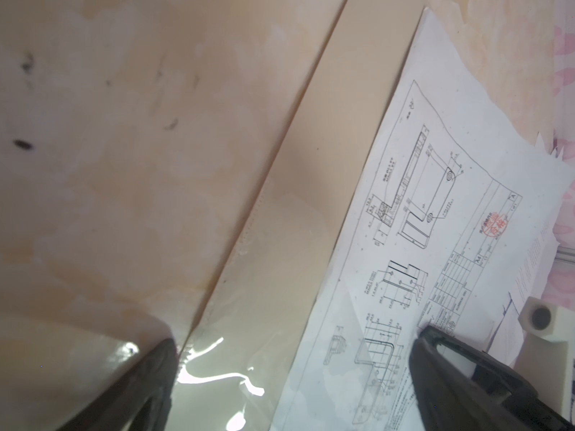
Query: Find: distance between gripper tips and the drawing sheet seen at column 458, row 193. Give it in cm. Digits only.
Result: 20.7
